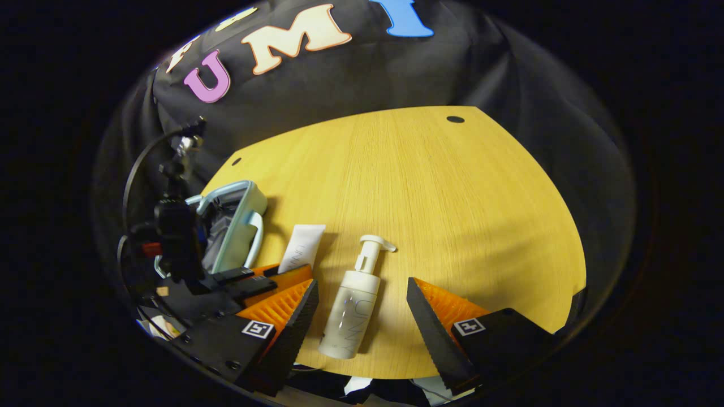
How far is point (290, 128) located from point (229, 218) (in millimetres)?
522

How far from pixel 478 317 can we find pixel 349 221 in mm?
256

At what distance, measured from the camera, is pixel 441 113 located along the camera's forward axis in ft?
1.604

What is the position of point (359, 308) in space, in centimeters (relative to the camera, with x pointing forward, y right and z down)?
(18.0, -0.3, 12.9)

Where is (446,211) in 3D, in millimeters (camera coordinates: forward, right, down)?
(268, 135, 4)

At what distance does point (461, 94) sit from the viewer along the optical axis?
0.497 m

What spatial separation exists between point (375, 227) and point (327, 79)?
62.1 cm

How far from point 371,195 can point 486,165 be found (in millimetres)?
254

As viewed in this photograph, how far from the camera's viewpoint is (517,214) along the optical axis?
223mm

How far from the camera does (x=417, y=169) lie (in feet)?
1.127

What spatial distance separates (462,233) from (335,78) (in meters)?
0.673

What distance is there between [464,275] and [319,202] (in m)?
0.291

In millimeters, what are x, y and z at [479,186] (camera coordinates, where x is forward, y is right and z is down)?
(279, 215, -46)

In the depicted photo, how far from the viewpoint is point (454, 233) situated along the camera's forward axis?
0.790ft

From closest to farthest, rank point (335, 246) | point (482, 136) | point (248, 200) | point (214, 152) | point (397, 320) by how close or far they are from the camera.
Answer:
point (397, 320)
point (335, 246)
point (248, 200)
point (482, 136)
point (214, 152)

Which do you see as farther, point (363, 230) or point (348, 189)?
point (348, 189)

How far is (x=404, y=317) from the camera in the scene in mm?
188

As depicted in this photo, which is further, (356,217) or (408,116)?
(408,116)

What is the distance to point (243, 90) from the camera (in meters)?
0.470

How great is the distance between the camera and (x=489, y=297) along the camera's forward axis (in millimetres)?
167

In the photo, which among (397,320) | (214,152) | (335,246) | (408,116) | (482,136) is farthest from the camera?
(214,152)

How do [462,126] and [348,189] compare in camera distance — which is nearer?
[348,189]

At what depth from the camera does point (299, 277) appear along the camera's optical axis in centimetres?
21.1
